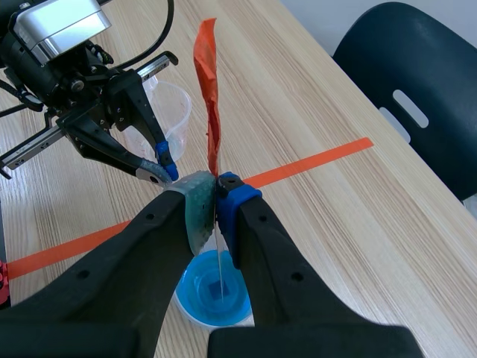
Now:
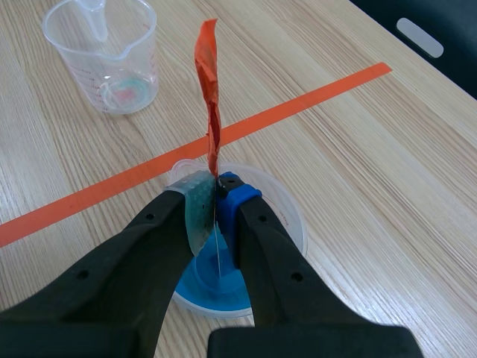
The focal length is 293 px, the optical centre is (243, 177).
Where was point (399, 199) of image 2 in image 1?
[358, 256]
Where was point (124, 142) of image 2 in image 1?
[156, 188]
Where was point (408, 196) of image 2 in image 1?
[366, 254]
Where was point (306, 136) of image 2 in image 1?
[294, 196]
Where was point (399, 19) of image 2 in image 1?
[395, 91]
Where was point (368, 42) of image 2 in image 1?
[358, 117]
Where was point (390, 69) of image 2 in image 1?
[372, 144]
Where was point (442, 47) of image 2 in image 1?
[427, 120]
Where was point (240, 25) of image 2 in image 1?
[255, 95]
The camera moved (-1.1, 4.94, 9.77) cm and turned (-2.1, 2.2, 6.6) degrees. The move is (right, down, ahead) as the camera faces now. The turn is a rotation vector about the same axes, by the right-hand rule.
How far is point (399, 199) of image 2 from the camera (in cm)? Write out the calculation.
Same point in image 1: (358, 256)
Lens distortion: small
With the camera's turn undone = (358, 256) rotated by (2.1, -2.2, -6.6) degrees = (352, 231)
Shift in x = 352 - 399 = -47 px
Pixels from centre = 352 - 243 = 109 px
Depth = (focal length × move right - pixels from centre × move ahead) / shift = (293 × (-1.1) - 109 × 9.77) / (-47) = (-322.3 - 1064.93) / (-47) = -1387.23 / (-47) = 29.5 cm
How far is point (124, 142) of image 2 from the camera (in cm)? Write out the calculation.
Same point in image 1: (156, 188)
Lens distortion: small
With the camera's turn undone = (156, 188) rotated by (2.1, -2.2, -6.6) degrees = (145, 188)
Shift in y = 188 - 142 = 46 px
Pixels from centre = 188 - 177 = 11 px
Depth = (focal length × move down - pixels from centre × move ahead) / shift = (293 × 4.94 - 11 × 9.77) / 46 = (1447.42 - 107.47) / 46 = 1339.95 / 46 = 29.1 cm
